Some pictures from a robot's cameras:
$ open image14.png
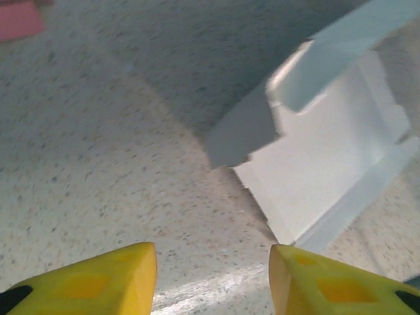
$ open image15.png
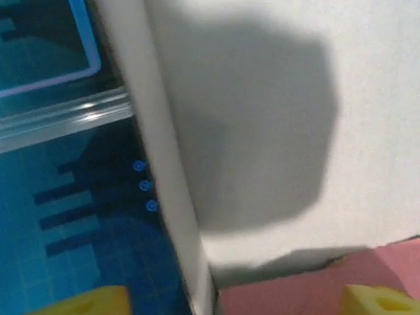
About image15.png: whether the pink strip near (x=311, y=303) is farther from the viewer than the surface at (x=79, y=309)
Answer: yes
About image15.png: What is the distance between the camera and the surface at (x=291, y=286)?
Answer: The camera is 14.2 centimeters from the surface at (x=291, y=286).
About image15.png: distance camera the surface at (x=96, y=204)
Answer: It's about 66.1 centimeters away.
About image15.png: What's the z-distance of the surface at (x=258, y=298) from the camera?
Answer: That's 14.0 centimeters.
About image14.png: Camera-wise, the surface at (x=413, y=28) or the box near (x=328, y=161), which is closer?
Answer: The box near (x=328, y=161), by the look of it.
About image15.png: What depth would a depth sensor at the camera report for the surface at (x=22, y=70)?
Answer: Roughly 60.4 centimeters.
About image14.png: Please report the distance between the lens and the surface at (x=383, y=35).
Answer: Roughly 13.1 centimeters.
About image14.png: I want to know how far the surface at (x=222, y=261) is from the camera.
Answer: I'd say 27.6 centimeters.
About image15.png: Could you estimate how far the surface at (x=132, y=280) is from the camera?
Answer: 61.8 centimeters from the camera.
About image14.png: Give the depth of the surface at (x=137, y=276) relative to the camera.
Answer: Its depth is about 7.3 centimeters.
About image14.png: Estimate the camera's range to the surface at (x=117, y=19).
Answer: It's 26.6 centimeters away.
